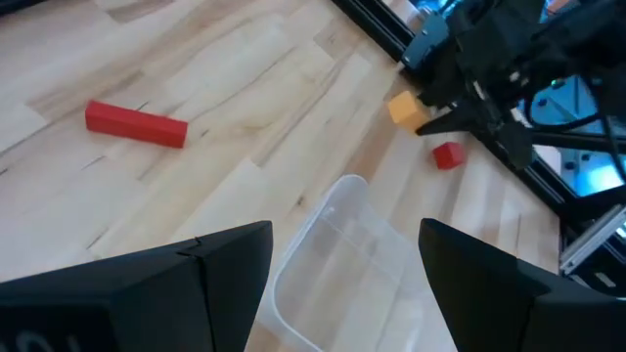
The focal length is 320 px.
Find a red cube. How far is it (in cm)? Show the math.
Pixel: (448, 153)
Endpoints: (435, 160), (464, 150)
Span in pixels = √((464 − 435)² + (160 − 150)²) = 31 px
Real span ≈ 4.2 cm
Distance from the camera = focal length × real span / span in pixels = 320 × 4.2 / 31 = 43.4 cm
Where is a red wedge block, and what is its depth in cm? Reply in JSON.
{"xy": [118, 121], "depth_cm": 25.8}
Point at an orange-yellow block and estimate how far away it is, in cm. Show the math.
Pixel: (409, 112)
Endpoints: (396, 124), (418, 101)
Span in pixels = √((418 − 396)² + (124 − 101)²) = 32 px
Real span ≈ 3.9 cm
Distance from the camera = focal length × real span / span in pixels = 320 × 3.9 / 32 = 39.0 cm
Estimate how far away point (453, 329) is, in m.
0.085
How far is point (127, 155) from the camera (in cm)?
27.0
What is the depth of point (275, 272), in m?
0.291
